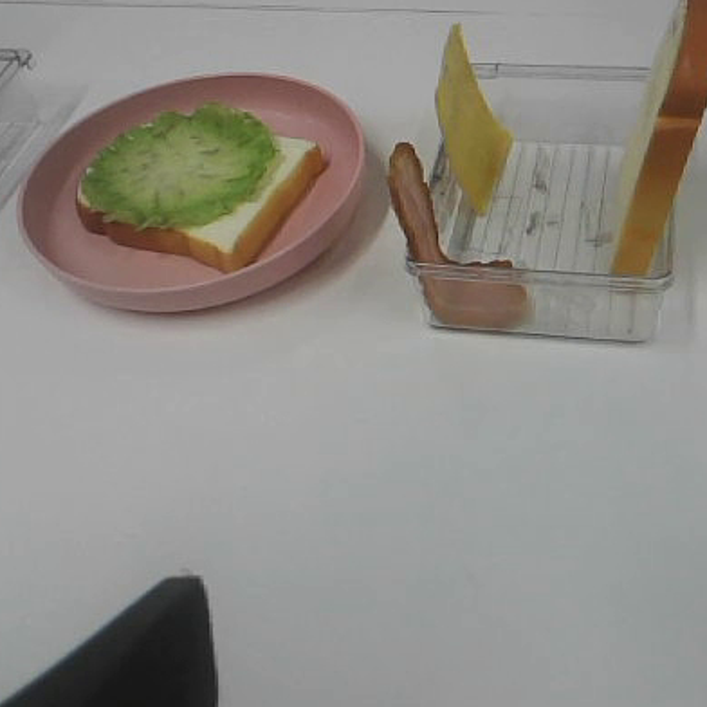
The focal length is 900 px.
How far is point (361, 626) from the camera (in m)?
0.375
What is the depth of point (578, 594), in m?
0.378
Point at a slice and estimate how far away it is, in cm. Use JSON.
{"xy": [224, 244], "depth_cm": 50.2}
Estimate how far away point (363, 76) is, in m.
0.648
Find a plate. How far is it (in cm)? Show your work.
Location: (121, 276)
Opposite edges: (20, 228), (363, 160)
Apparent size = √((363 - 20)² + (228 - 160)²) = 350 px
True size ≈ 19.9 cm
Depth = focal length × true size / apparent size = 900 × 19.9 / 350 = 51.2 cm
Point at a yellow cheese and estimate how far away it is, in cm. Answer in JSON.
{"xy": [477, 141], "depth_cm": 54.1}
